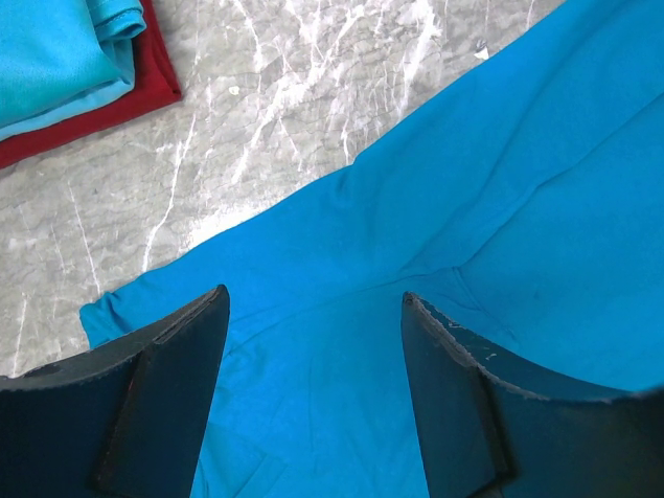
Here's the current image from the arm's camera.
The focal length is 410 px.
[INFO] camera-to-spot at (x=91, y=423) distance: 66 millimeters.
[INFO] camera-to-spot at (x=649, y=183) distance: 274 millimeters.
[INFO] camera-to-spot at (x=455, y=294) distance: 282 millimeters.
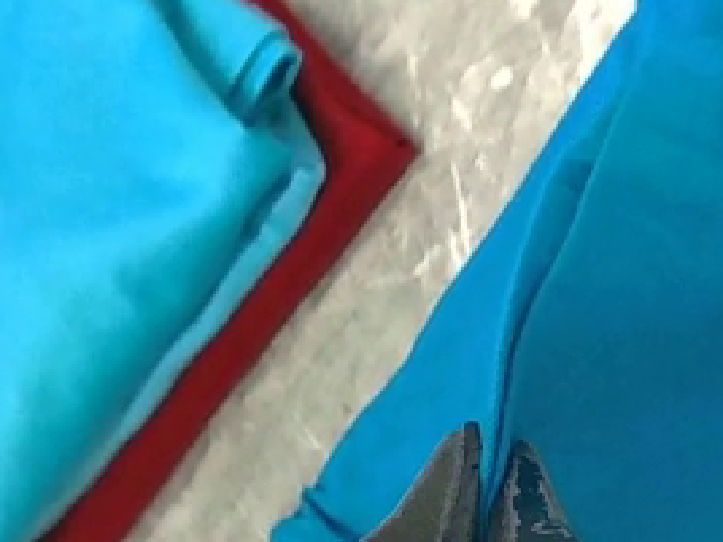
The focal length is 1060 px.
[INFO] camera-to-spot at (x=290, y=76) distance: 358 millimeters.
[INFO] camera-to-spot at (x=244, y=93) distance: 350 millimeters.
[INFO] camera-to-spot at (x=233, y=284) distance: 366 millimeters.
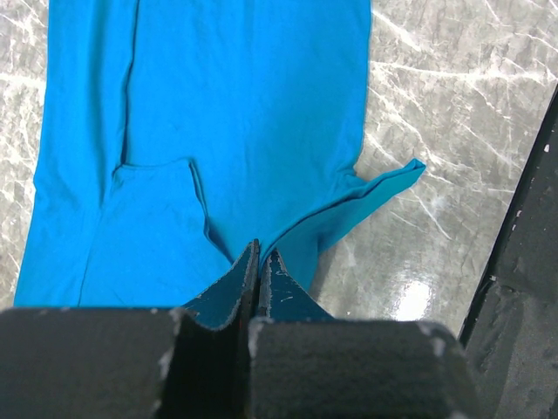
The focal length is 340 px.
[INFO] camera-to-spot at (x=249, y=164) distance: 300 millimeters.
[INFO] camera-to-spot at (x=520, y=373) distance: 242 millimeters.
[INFO] camera-to-spot at (x=214, y=108) distance: 311 millimeters.
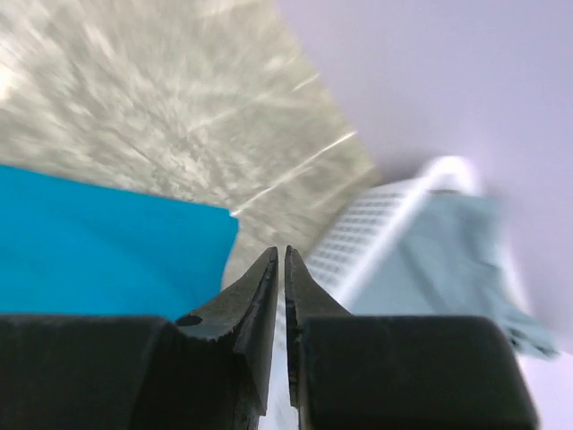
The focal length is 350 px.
[INFO] camera-to-spot at (x=335, y=174) distance: 355 millimeters.
[INFO] camera-to-spot at (x=200, y=178) distance: 280 millimeters.
[INFO] camera-to-spot at (x=543, y=261) distance: 337 millimeters.
